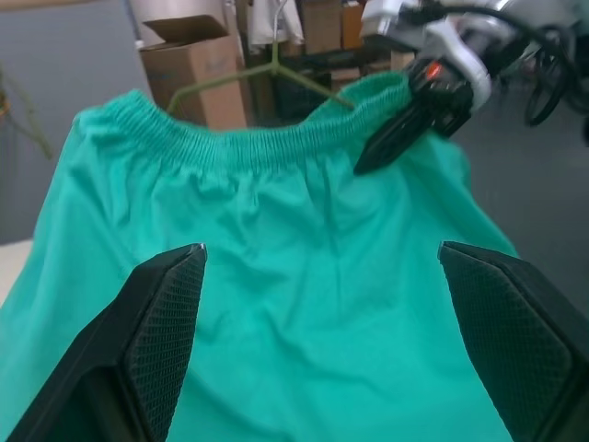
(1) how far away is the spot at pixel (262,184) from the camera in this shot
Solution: 27.3 centimeters
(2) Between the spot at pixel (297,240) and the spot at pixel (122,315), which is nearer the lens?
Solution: the spot at pixel (122,315)
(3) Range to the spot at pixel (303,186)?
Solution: 28.1 centimeters
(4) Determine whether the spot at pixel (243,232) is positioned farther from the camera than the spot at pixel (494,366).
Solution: yes
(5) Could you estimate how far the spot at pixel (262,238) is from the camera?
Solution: 27.3 centimeters
